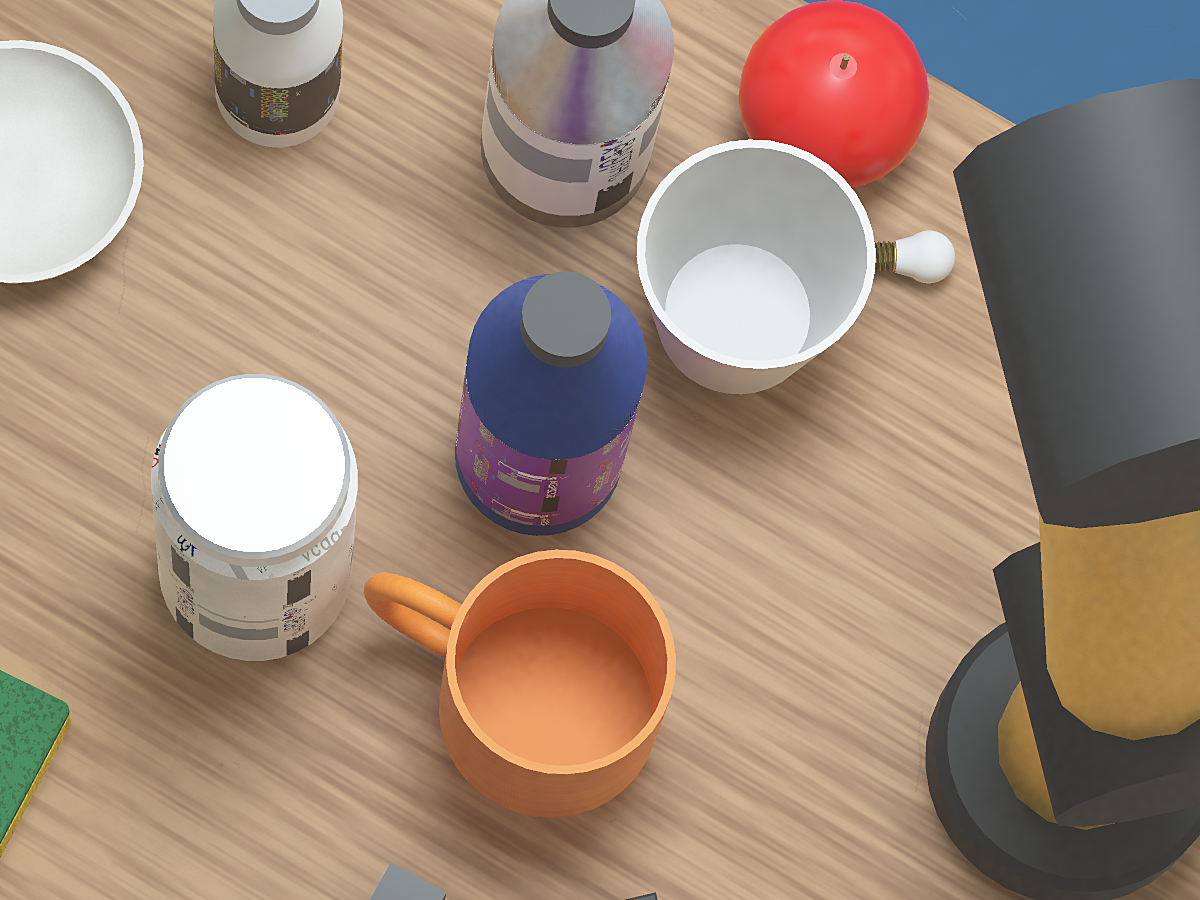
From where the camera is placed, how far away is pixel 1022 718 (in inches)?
69.14

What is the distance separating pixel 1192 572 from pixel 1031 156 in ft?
0.746

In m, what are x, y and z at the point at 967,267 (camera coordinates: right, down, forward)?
(0.138, -0.069, 1.898)

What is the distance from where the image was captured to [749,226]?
187.7cm

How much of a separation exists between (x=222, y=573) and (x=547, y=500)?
147 millimetres

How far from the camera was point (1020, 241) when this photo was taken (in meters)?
1.210

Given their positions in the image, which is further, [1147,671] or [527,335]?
[527,335]

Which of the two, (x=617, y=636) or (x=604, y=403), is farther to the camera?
(x=617, y=636)

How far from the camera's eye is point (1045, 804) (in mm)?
1791

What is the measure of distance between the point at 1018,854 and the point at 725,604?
146mm

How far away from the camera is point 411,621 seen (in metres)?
1.821

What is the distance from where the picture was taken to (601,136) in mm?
1792

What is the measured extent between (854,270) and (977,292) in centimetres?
8.4

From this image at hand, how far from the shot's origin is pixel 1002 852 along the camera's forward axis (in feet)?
5.920

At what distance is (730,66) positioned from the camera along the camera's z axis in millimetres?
1913

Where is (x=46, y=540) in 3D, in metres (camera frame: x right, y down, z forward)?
(-0.203, 0.033, 1.848)

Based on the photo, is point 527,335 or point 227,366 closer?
point 527,335
